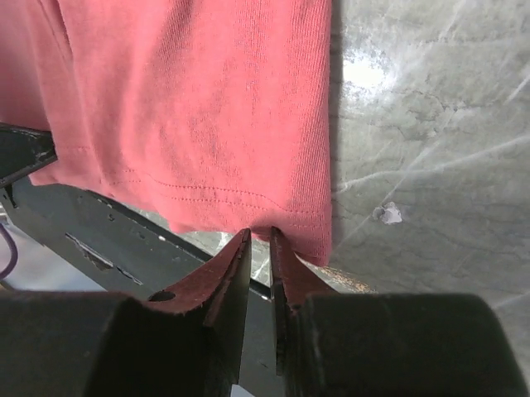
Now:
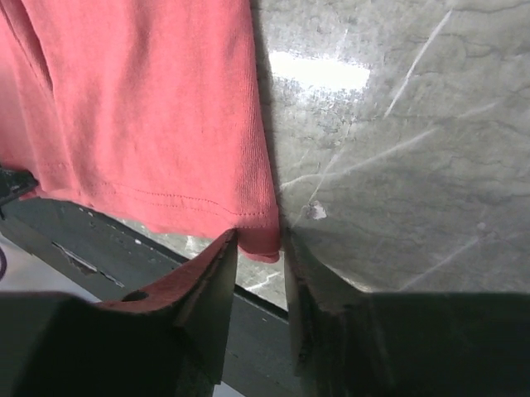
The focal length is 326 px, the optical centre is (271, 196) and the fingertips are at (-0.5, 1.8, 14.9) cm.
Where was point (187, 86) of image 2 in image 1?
[238, 58]
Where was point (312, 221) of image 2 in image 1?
[382, 225]
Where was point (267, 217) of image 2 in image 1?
[321, 217]
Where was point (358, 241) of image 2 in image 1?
[439, 252]
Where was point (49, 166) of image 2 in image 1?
[68, 150]
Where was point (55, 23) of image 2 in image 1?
out of view
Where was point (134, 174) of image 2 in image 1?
[157, 163]
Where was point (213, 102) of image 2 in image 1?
[270, 78]
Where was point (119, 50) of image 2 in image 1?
[156, 14]
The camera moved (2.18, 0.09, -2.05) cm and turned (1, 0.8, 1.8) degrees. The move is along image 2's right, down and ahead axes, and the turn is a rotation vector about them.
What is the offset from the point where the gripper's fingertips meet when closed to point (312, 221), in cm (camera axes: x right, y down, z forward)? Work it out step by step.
Match in image 1: (382, 225)
Lens distortion: small
Without the rotation = (382, 225) rotated by (-1, -0.8, -1.8) degrees = (378, 227)
Parallax in x = 378 - 312 = 66 px
Pixels from centre = 378 - 271 = 107 px
Depth = (focal length * move right - pixels from centre * move ahead) / parallax = (326 * 2.18 - 107 * (-2.05)) / 66 = (710.68 - (-219.35)) / 66 = 930.03 / 66 = 14.1 cm
Right of the camera = (x - centre x) * depth / focal length = (312 - 271) * 14.1 / 326 = 1.8 cm
Down from the camera = (y - centre y) * depth / focal length = (221 - 196) * 14.1 / 326 = 1.1 cm
From the fingertips = (right, down, depth) - fingertips = (1.8, 1.1, 14.1) - (-0.5, 1.8, 14.9) = (2.3, -0.7, -0.8) cm
Is that point where the fingertips would close? maybe
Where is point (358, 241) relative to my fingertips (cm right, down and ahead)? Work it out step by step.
Match in image 1: (439, 252)
Lens distortion: small
Without the rotation = (439, 252) rotated by (-1, -0.8, -1.8) degrees = (436, 252)
Parallax in x = 436 - 358 = 78 px
Pixels from centre = 436 - 271 = 165 px
Depth = (focal length * move right - pixels from centre * move ahead) / parallax = (326 * 2.18 - 165 * (-2.05)) / 78 = (710.68 - (-338.25)) / 78 = 1048.93 / 78 = 13.4 cm
Right of the camera = (x - centre x) * depth / focal length = (358 - 271) * 13.4 / 326 = 3.6 cm
Down from the camera = (y - centre y) * depth / focal length = (241 - 196) * 13.4 / 326 = 1.8 cm
From the fingertips = (right, down, depth) - fingertips = (3.6, 1.8, 13.4) - (-0.5, 1.8, 14.9) = (4.1, 0.0, -1.5) cm
Is that point where the fingertips would close? maybe
